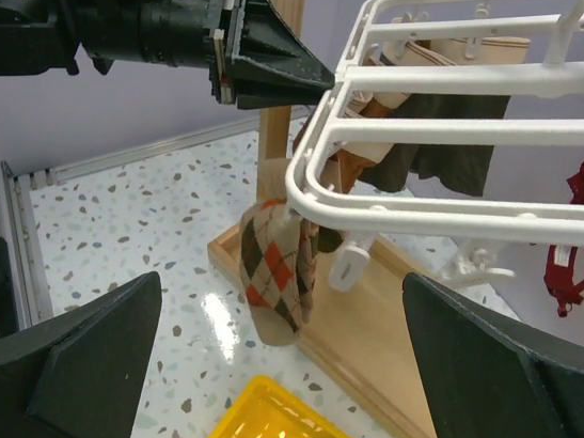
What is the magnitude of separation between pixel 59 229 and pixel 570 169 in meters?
0.820

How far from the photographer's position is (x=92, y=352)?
0.311ft

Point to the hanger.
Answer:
(448, 131)

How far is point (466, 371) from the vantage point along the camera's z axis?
0.098m

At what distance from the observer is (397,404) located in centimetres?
61.2

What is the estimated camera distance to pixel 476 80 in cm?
31.3

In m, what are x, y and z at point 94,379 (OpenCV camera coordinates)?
(-0.046, 0.038, 0.096)

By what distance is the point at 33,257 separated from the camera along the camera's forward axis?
0.707 m

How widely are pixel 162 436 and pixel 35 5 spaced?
1.701 ft

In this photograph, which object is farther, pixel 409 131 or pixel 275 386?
pixel 275 386

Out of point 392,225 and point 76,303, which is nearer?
point 392,225

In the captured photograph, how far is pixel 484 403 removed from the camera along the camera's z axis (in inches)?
3.51

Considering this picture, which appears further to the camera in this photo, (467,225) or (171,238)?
(171,238)

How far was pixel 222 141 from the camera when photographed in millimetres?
929

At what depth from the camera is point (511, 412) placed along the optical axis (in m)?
0.078

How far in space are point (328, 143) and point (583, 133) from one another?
0.147m

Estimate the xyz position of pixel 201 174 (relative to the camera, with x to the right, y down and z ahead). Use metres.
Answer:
(-0.186, -0.090, 0.863)

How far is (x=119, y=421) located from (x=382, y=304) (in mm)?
642
